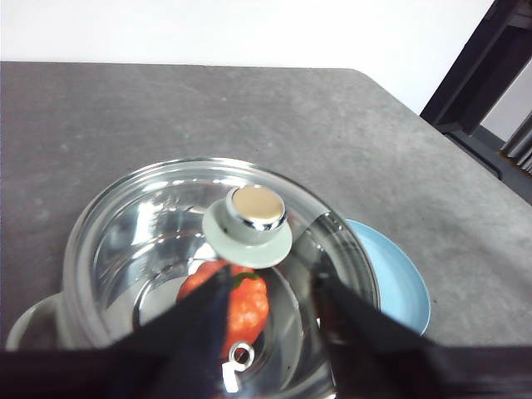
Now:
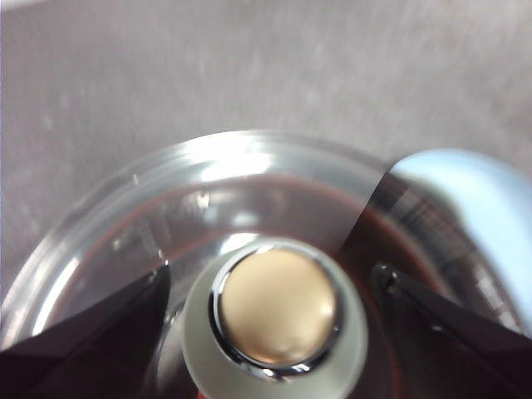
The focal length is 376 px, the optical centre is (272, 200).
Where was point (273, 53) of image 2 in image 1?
[239, 139]
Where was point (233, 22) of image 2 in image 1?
[212, 114]
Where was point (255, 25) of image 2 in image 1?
[228, 120]
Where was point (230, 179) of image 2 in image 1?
[219, 183]
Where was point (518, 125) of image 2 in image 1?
[397, 217]
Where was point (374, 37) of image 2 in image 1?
[308, 145]
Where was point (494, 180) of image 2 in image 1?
[378, 244]
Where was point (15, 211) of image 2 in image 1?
[28, 199]
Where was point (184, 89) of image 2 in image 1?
[172, 147]
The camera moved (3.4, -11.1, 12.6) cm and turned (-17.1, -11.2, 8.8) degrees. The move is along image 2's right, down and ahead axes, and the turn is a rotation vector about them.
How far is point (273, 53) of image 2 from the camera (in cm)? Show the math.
Same point in image 1: (239, 139)
Lens distortion: small
With the camera's turn undone = (239, 139) rotated by (17.1, 11.2, -8.8) degrees = (294, 15)
Shift in y = 15 − 53 = -38 px
Pixels from centre = 15 − 200 = -185 px
Depth = (focal length × move down − pixels from centre × move ahead) ÷ shift = (376 × (-11.1) − (-185) × 12.6) ÷ (-38) = (-4173.6 − (-2331)) ÷ (-38) = -1842.6 ÷ (-38) = 48.5 cm
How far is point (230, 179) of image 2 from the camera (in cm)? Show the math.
Same point in image 1: (219, 183)
Lens distortion: small
With the camera's turn undone = (219, 183) rotated by (17.1, 11.2, -8.8) degrees = (281, 69)
Shift in y = 69 − 179 = -110 px
Pixels from centre = 69 − 200 = -131 px
Depth = (focal length × move down − pixels from centre × move ahead) ÷ shift = (376 × (-11.1) − (-131) × 12.6) ÷ (-110) = (-4173.6 − (-1650.6)) ÷ (-110) = -2523 ÷ (-110) = 22.9 cm
